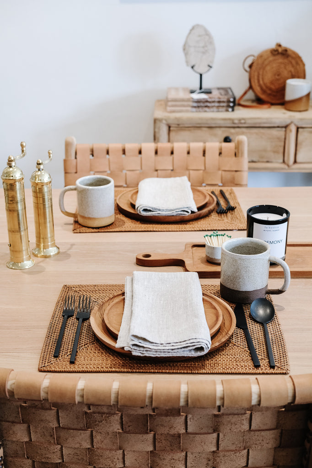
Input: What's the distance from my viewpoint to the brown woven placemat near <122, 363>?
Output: 1.36 metres
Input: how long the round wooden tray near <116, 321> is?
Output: 0.27 metres
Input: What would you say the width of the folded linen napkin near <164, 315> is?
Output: 0.18 metres
